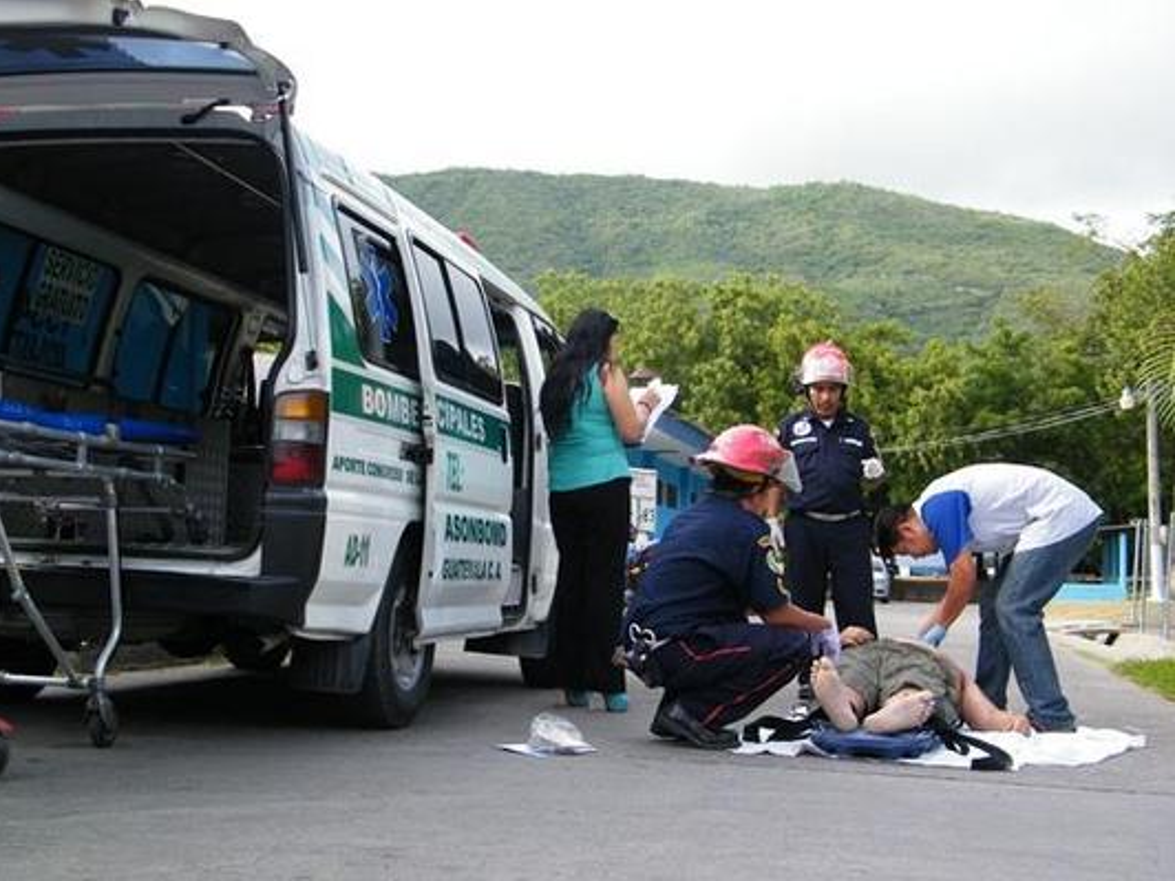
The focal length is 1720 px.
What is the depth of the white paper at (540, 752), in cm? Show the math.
Edge pixels: (497, 747), (593, 753)
True size ~ 36.3 cm
Size in pixels = sqrt((593 - 497)**2 + (753 - 747)**2) = 96 px
Depth = focal length * true size / size in pixels = 1720 * 36.3 / 96 = 650.4 cm
